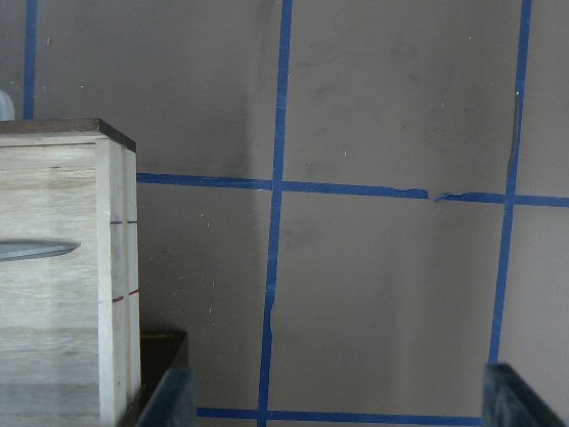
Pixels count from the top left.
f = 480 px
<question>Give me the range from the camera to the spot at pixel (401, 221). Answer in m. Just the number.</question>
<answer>0.480</answer>
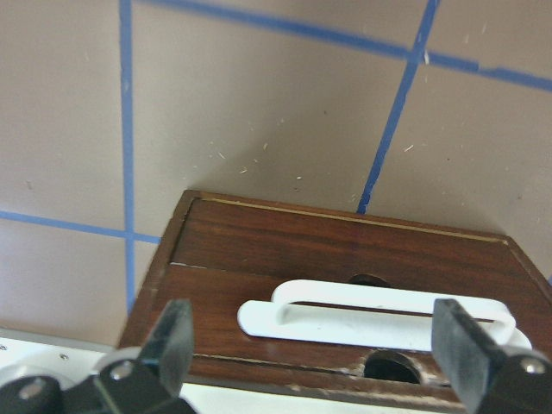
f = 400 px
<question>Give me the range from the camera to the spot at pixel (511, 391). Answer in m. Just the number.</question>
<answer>0.084</answer>
